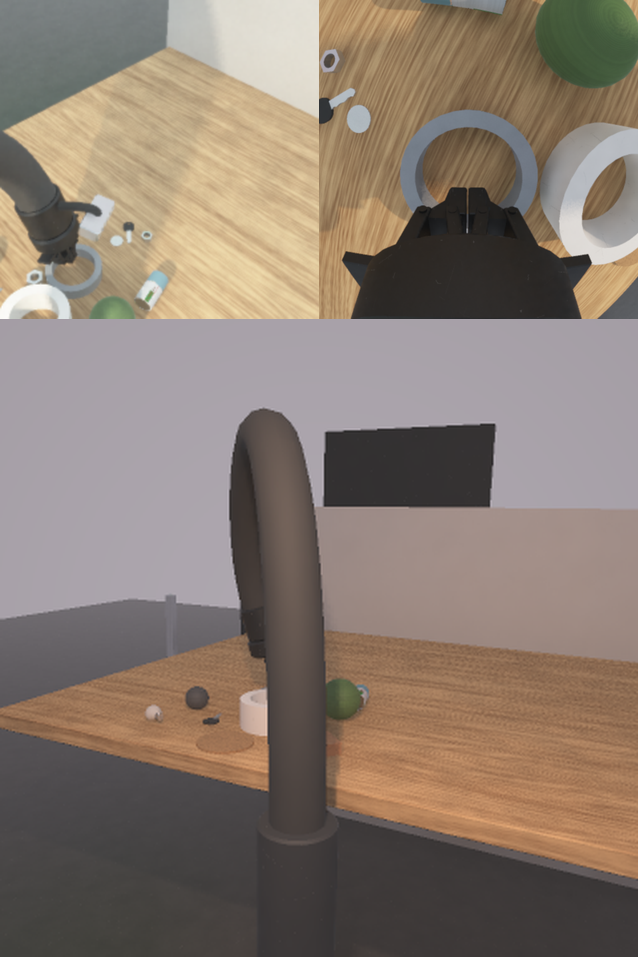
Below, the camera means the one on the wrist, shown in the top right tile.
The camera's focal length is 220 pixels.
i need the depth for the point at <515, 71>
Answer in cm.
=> 15.6 cm from the camera.
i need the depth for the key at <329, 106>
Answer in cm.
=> 15.3 cm from the camera.
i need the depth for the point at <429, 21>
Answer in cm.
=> 14.4 cm from the camera.
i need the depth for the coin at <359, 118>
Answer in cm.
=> 15.9 cm from the camera.
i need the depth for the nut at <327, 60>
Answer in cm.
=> 14.3 cm from the camera.
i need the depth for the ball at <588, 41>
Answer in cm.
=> 9.1 cm from the camera.
